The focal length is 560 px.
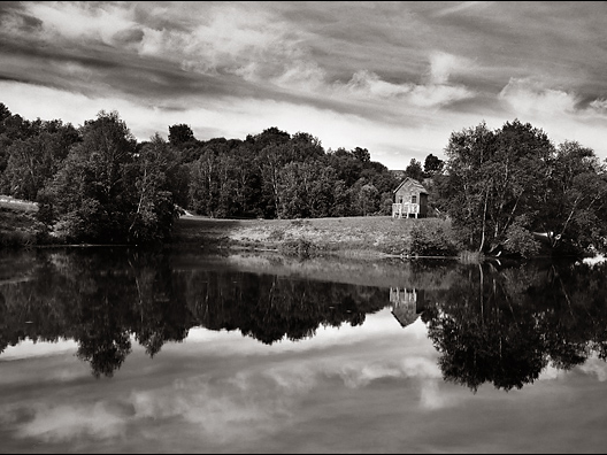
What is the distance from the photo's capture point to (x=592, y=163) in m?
49.6

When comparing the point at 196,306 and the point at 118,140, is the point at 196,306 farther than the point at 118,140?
No

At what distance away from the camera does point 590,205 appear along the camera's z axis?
161 ft

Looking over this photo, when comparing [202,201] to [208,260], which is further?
[202,201]

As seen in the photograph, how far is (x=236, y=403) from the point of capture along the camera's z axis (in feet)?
27.7

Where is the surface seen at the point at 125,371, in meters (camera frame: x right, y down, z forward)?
(-3.16, 2.57, 10.14)

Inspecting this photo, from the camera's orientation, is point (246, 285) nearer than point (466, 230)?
Yes

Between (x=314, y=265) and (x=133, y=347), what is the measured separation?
24.3 m

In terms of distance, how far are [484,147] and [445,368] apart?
35.3 m

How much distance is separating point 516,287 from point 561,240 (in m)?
30.6

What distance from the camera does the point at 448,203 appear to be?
144 feet

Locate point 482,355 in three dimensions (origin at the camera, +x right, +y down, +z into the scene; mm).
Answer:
(3748, 2686, 11650)

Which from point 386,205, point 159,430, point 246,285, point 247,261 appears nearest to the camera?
point 159,430

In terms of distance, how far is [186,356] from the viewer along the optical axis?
1144cm

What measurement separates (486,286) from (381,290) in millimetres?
4921

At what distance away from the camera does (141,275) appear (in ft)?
87.7

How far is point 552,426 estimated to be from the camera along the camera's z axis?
7435 millimetres

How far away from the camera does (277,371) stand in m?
10.4

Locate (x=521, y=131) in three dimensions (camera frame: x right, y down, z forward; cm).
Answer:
(2779, -1224, 7070)

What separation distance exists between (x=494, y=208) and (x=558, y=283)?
54.8ft

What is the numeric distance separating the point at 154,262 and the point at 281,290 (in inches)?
570

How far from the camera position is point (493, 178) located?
136ft

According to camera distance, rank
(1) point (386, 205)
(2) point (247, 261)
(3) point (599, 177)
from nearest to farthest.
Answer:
(2) point (247, 261)
(3) point (599, 177)
(1) point (386, 205)
